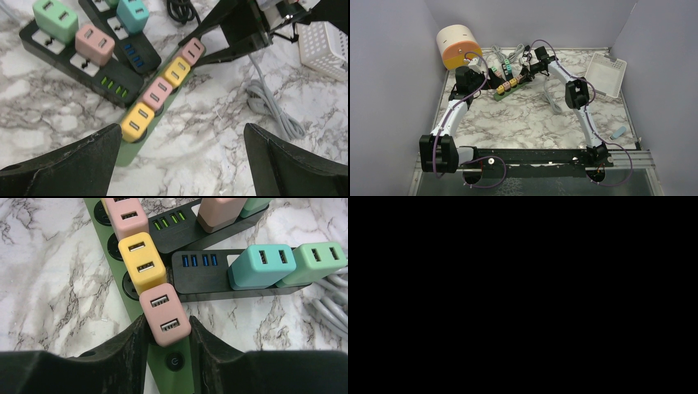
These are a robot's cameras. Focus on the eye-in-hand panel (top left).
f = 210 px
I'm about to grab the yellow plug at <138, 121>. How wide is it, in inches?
1.2 in
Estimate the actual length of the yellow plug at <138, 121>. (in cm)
4.9 cm
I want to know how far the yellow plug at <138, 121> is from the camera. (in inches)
9.9 in
